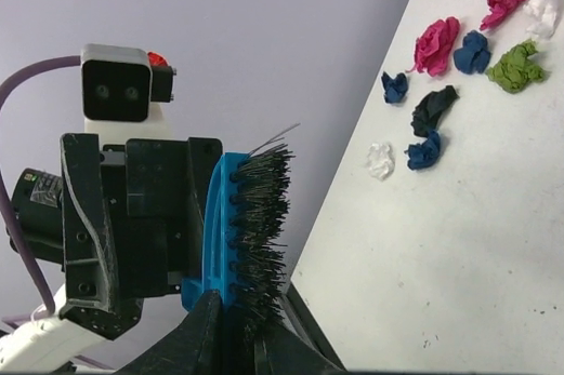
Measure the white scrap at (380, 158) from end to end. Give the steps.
True size ≈ 5.1 cm
Edge pixels: (380, 144), (380, 179)
Size in the image = 179 - 144 = 35 px
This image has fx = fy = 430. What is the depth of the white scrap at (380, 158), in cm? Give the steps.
Distance from the camera = focal length × true size / size in the image = 430 × 5.1 / 35 = 62.7 cm
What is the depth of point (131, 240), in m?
0.268
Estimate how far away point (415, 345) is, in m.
0.449
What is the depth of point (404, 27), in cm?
64.4
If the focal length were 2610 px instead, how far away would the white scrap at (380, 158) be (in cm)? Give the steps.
Distance from the camera = focal length × true size / size in the image = 2610 × 5.1 / 35 = 380.3 cm
